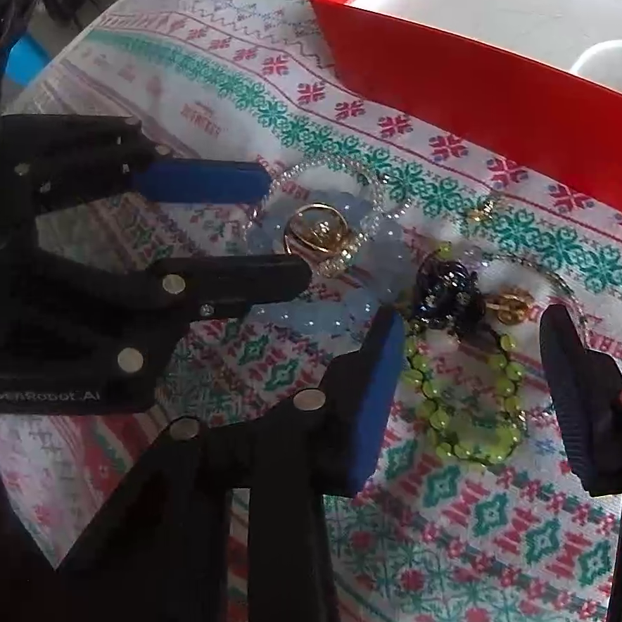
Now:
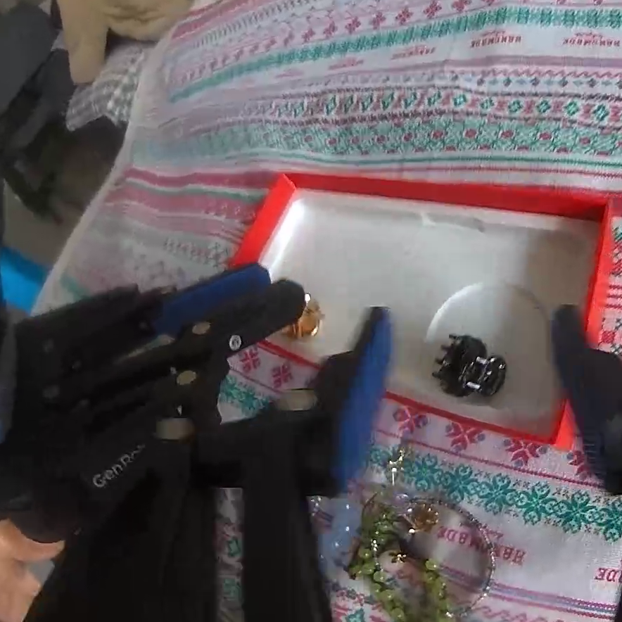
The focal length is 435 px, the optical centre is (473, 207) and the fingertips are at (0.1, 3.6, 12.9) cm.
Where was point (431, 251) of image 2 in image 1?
[579, 7]
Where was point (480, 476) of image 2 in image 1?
[586, 244]
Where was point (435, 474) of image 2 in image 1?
[529, 234]
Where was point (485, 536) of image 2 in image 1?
[581, 317]
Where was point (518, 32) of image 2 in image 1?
out of view
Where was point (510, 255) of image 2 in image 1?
out of view
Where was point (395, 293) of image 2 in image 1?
[531, 31]
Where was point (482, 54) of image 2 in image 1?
out of view
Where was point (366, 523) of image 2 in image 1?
[423, 280]
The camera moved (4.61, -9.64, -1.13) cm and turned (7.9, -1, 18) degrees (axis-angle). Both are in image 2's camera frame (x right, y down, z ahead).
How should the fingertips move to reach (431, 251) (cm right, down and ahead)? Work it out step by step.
Match in image 1: (579, 7)
Lens distortion: too large to triangulate
Depth ≈ 19.6 cm
Right of the camera = (x - centre x) * depth / focal length = (431 - 473) * 19.6 / 435 = -1.9 cm
Down from the camera = (y - centre y) * depth / focal length = (251 - 207) * 19.6 / 435 = 2.0 cm
From the fingertips = (right, down, depth) - fingertips = (-1.9, 2.0, 19.6) - (0.1, 3.6, 12.9) = (-2.0, -1.6, 6.7) cm
Between the fingers? no
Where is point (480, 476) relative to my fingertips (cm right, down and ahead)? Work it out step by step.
Match in image 1: (586, 244)
Lens distortion: too large to triangulate
Depth ≈ 16.3 cm
Right of the camera ≈ 0.3 cm
Down from the camera ≈ 11.7 cm
From the fingertips = (right, down, depth) - fingertips = (0.3, 11.7, 16.3) - (0.1, 3.6, 12.9) = (0.2, 8.1, 3.4) cm
Between the fingers? no
